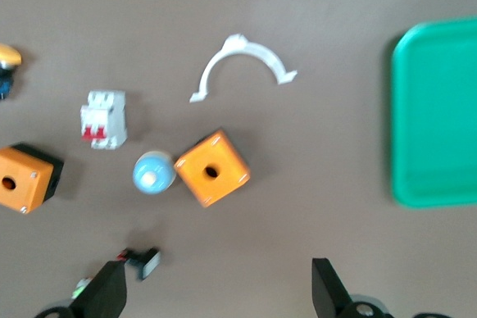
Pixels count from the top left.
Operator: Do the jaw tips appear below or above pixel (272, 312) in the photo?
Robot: above
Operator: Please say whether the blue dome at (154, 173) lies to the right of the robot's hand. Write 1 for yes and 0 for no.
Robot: 0
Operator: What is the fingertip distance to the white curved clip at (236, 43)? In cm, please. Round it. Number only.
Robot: 35
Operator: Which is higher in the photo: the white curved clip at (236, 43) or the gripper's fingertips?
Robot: the white curved clip at (236, 43)
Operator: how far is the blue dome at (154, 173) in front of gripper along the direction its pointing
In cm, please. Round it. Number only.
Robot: 30
